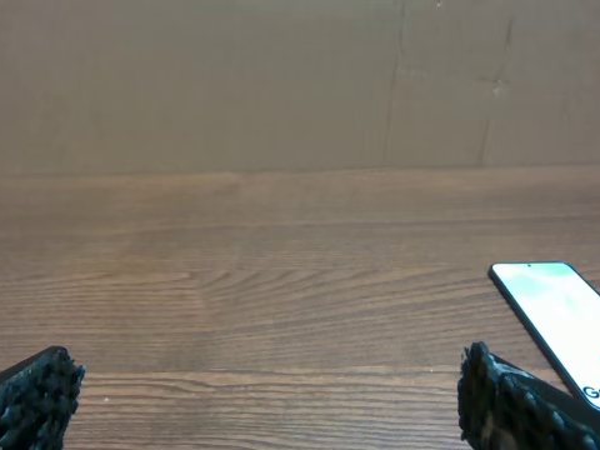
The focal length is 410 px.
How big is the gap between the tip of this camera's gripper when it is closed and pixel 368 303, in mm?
279

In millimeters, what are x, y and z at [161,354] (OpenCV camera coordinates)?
(-108, 101, 309)

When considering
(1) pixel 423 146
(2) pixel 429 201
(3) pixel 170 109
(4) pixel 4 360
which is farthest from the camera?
(1) pixel 423 146

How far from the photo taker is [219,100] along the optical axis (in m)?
0.571

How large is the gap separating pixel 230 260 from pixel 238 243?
0.109 ft

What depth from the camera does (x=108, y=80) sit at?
549mm

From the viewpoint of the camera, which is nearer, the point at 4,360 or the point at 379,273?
the point at 4,360

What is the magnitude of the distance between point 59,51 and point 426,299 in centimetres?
55.6

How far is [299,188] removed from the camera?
1.850 ft

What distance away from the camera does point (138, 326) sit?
334 mm

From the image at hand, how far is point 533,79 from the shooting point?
0.581 m

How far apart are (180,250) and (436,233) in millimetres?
285

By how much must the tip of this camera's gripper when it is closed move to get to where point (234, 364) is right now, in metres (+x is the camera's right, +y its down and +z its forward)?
(-0.042, 0.071, 0.208)

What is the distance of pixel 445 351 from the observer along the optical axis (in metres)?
0.317

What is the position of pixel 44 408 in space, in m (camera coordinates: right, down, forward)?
(-0.054, 0.039, 0.081)

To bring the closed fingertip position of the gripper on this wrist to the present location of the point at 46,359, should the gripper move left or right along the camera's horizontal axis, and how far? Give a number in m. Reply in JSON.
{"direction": "left", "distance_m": 0.047}

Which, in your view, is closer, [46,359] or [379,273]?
[46,359]

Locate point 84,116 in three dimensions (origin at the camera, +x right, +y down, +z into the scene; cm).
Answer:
(-31.5, -15.8, 57.1)

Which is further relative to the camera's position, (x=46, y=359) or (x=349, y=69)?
(x=349, y=69)

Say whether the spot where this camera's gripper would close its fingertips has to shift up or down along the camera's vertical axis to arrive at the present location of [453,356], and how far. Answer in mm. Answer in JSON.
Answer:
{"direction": "down", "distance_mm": 66}

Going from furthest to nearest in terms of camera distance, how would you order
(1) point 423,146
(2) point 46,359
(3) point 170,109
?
(1) point 423,146, (3) point 170,109, (2) point 46,359

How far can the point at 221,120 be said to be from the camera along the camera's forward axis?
0.585 m

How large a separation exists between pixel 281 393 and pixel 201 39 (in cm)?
45.7

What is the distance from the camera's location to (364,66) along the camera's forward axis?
22.06 inches

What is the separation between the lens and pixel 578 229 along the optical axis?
0.474 metres

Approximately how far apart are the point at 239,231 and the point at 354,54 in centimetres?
29.1

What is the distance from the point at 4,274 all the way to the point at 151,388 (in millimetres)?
236
